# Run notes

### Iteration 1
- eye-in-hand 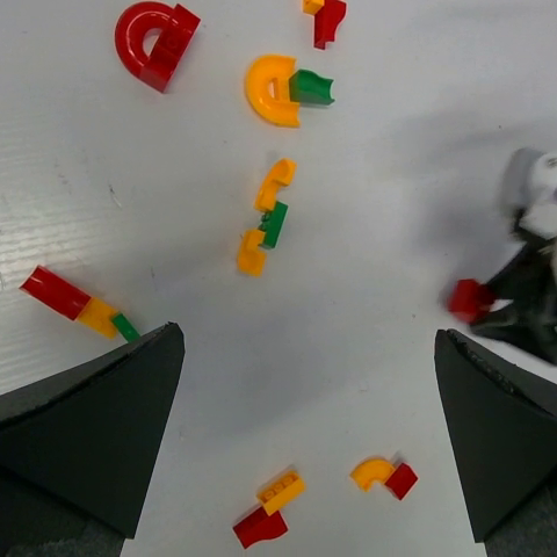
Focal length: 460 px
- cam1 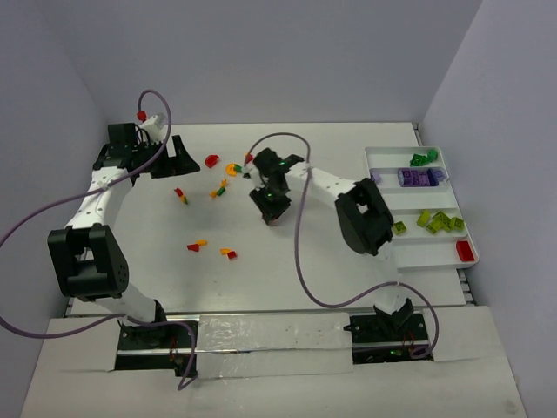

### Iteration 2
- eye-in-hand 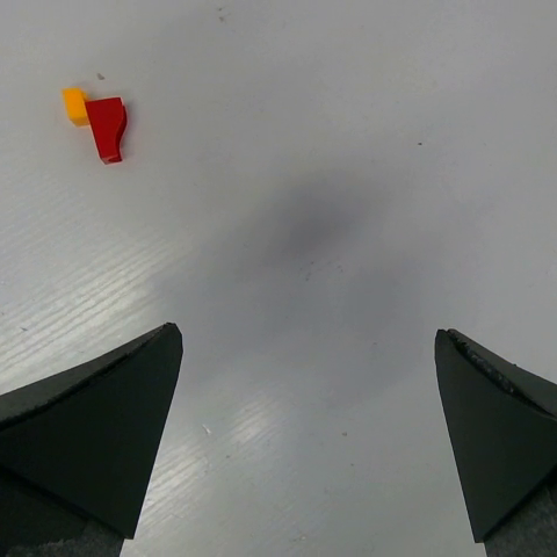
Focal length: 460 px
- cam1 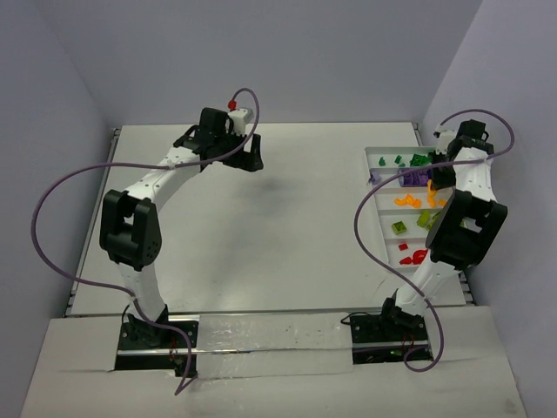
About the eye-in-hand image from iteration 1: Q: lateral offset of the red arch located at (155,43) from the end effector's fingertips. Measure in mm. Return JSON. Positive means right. {"right_mm": -98}
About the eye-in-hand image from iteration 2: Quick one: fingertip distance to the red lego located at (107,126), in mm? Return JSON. {"answer_mm": 187}
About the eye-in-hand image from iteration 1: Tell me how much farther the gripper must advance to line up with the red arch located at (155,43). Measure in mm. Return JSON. {"answer_mm": 199}
